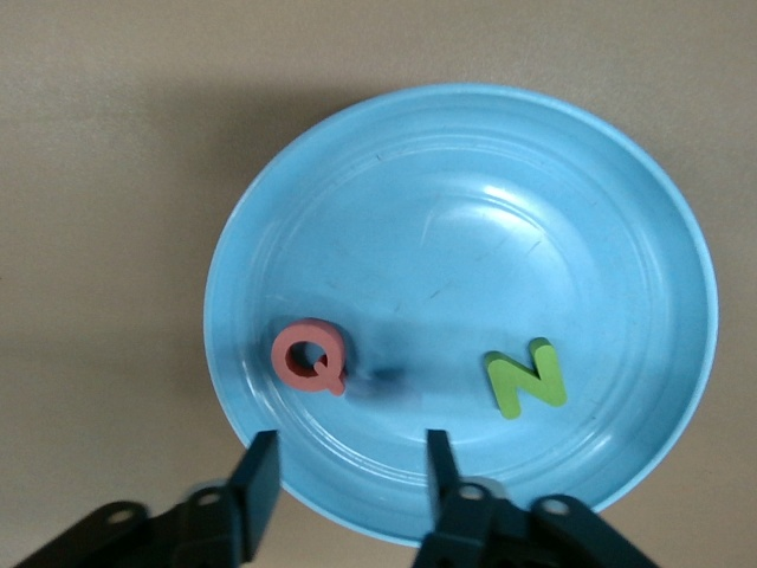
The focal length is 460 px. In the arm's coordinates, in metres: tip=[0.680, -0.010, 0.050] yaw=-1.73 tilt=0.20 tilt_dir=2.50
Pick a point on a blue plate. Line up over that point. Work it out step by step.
Blue plate: at (453, 224)
Going straight down, the gripper lands at: (366, 387)
Error right in the image ≈ 0.037 m
Error up in the image ≈ 0.075 m
Image right, in the arm's axes = (cos(yaw), sin(yaw)) = (cos(-1.73), sin(-1.73)) = (-0.159, -0.987)
Image up, in the arm's axes = (-sin(yaw), cos(yaw)) = (0.987, -0.159)
Move = error right × image right + error up × image up = 0.037 × (-0.159, -0.987) + 0.075 × (0.987, -0.159) = (0.068, -0.048) m
Target = tip + move = (0.680, -0.010) + (0.068, -0.048) = (0.748, -0.058) m
Length of the move = √(0.068² + (-0.048)²) = 0.083 m
Already lined up (within 0.02 m)? 0.083 ≥ 0.02, so no
